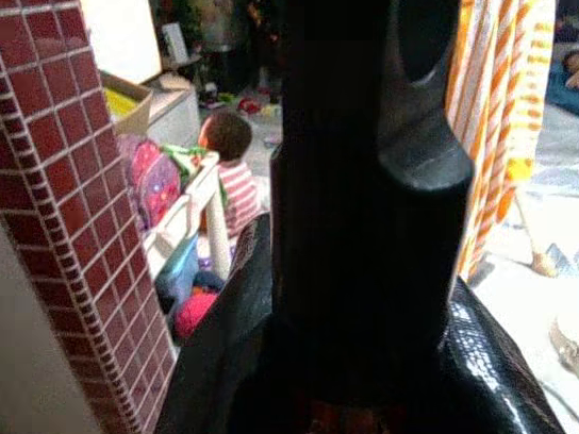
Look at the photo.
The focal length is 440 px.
> what depth is the surface at [30, 173] at
Answer in a sentence.
It's roughly 45.7cm from the lens.
> Who's closer to the camera, the surface at [77, 323] or the surface at [207, 161]? Tell me briefly.
Looks like the surface at [77, 323].
> Find out if the surface at [59, 278] is farther than 120cm from the camera
no
> Distance of the surface at [382, 428] from the lens? Answer in a sentence.
I'd estimate 6.6cm.
> Quick one: depth of the surface at [464, 89]? Answer in a sentence.
The surface at [464, 89] sits about 82.9cm away.
> From where this photo was taken, how far away is the surface at [513, 299]? Tell me briefly.
About 117.3cm.
